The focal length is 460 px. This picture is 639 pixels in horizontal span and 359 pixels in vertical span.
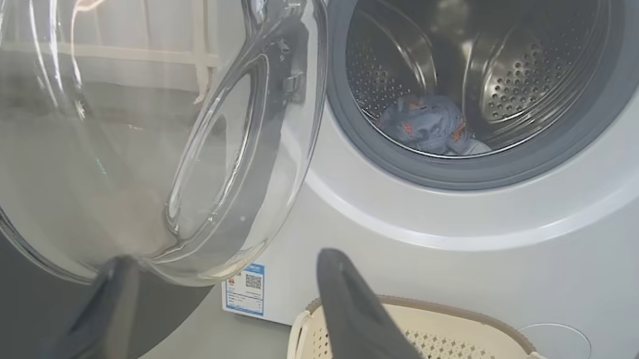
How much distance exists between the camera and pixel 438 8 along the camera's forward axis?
2.424 ft

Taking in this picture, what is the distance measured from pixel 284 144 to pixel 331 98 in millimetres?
192

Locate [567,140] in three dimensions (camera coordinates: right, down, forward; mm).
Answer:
(254, -40, 514)

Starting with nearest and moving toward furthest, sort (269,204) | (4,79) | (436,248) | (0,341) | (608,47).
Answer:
(4,79)
(0,341)
(269,204)
(608,47)
(436,248)

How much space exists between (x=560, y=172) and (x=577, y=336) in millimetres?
217

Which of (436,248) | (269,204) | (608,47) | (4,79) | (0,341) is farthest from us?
(436,248)

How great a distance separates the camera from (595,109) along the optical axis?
1.629 feet

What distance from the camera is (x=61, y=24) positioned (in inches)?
7.63

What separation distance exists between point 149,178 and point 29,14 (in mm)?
103

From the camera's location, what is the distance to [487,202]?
562 millimetres

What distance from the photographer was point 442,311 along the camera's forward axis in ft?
1.955

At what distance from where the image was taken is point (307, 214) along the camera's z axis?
586 millimetres

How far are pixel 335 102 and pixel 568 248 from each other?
306 millimetres

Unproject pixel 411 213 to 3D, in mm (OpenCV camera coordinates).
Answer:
(110, 42, 580)

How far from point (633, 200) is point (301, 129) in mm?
372

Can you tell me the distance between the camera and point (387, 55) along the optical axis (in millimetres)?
752

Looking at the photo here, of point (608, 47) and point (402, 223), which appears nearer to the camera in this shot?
point (608, 47)

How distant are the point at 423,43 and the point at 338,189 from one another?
32.3 centimetres

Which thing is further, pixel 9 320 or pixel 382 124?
pixel 382 124

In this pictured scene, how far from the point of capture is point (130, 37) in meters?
0.226

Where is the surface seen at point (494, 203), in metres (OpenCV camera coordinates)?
(0.198, 0.028, 0.561)

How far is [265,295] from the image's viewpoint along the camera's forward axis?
2.176ft

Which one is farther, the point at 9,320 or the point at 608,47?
the point at 608,47
